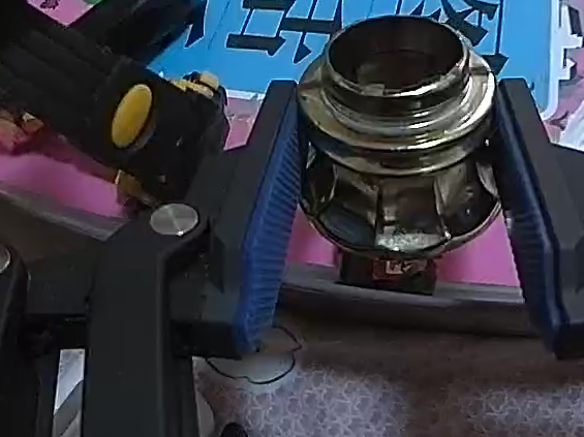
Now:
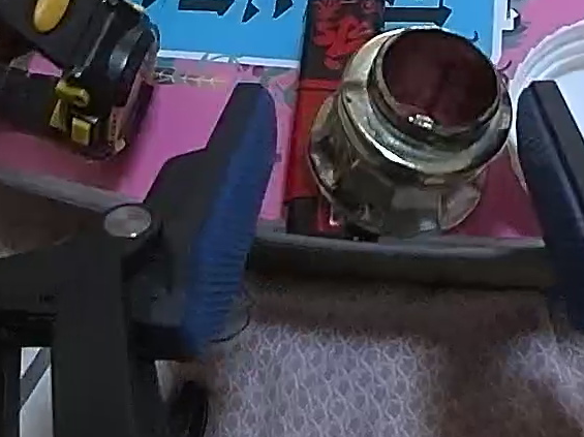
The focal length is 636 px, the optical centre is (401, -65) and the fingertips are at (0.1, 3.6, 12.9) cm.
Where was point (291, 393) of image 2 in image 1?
out of view
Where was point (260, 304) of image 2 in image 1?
[306, 349]
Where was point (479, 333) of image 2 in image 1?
[526, 381]
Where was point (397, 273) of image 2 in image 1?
[441, 322]
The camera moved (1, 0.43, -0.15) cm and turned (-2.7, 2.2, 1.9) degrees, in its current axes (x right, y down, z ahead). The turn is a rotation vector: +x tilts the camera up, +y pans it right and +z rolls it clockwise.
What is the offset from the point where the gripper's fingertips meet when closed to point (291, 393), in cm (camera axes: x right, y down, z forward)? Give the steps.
Match in image 1: out of view, so can't triangulate
Depth by eye ≈ 12.1 cm
Right of the camera ≈ -2.6 cm
Down from the camera ≈ 10.9 cm
Offset = (right, down, depth) - fingertips = (-2.6, 10.9, 12.1) - (0.1, 3.6, 12.9) = (-2.7, 7.3, -0.8) cm
Would the fingertips close on that exact spot? no
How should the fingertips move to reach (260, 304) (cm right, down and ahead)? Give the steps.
Match in image 1: (306, 349)
Lens distortion: too large to triangulate
Depth by eye ≈ 13.8 cm
Right of the camera ≈ -3.5 cm
Down from the camera ≈ 9.3 cm
Offset = (right, down, depth) - fingertips = (-3.5, 9.3, 13.8) - (0.1, 3.6, 12.9) = (-3.6, 5.7, 0.9) cm
Would the fingertips close on that exact spot? no
